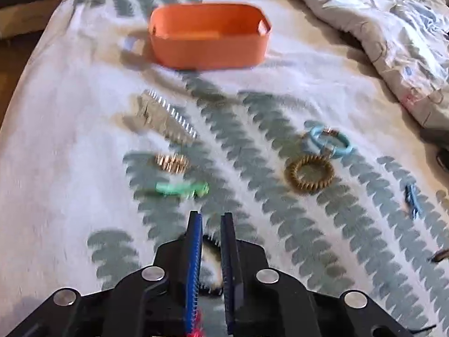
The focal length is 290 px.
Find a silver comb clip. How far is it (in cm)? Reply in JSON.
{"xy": [156, 113], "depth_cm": 35.6}
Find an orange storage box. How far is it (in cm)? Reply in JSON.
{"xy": [227, 43], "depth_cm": 41.8}
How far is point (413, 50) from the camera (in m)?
0.47
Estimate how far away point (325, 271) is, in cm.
25.8
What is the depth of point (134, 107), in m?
0.39
